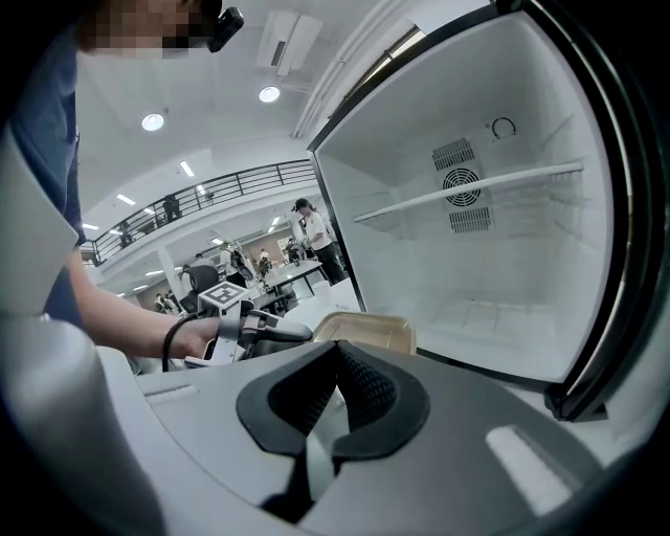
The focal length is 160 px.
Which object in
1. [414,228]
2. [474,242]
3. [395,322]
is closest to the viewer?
[395,322]

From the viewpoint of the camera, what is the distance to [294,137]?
4.156 metres

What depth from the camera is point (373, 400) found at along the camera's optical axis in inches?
2.59

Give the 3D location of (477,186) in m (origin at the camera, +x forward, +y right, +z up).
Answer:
(0.139, 0.165, 0.093)

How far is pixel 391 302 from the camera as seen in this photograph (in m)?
0.390

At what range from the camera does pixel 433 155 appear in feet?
0.908

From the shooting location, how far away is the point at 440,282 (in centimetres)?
38.4

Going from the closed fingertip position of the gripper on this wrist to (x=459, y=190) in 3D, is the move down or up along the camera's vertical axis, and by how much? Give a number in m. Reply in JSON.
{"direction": "up", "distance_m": 0.148}

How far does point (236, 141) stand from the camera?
3376 mm

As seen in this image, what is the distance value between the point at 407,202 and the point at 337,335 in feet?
0.827

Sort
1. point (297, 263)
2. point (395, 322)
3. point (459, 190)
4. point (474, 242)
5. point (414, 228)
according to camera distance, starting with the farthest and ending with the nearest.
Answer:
point (297, 263)
point (414, 228)
point (474, 242)
point (395, 322)
point (459, 190)

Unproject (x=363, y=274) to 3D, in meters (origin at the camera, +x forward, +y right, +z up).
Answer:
(0.339, 0.057, -0.019)

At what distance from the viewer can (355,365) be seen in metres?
0.079

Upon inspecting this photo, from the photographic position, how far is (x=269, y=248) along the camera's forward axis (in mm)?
5337

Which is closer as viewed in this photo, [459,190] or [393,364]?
[393,364]

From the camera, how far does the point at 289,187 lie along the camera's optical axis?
4388 mm

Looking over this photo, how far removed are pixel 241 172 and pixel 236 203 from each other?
918mm

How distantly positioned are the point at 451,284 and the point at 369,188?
31.9 cm

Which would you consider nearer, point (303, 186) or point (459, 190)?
point (459, 190)

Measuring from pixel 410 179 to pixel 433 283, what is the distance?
0.281 meters

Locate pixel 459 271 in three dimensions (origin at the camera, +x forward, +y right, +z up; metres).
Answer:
(0.336, 0.300, -0.014)

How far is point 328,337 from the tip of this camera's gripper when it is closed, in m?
0.188

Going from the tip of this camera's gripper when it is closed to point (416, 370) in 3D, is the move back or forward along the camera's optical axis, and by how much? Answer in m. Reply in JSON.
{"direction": "back", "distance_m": 0.044}

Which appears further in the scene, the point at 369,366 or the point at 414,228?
the point at 414,228

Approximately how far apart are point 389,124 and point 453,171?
164mm

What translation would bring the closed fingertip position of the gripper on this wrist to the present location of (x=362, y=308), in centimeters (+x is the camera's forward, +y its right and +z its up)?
(25.3, 6.6, -4.5)

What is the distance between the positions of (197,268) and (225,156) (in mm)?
4511
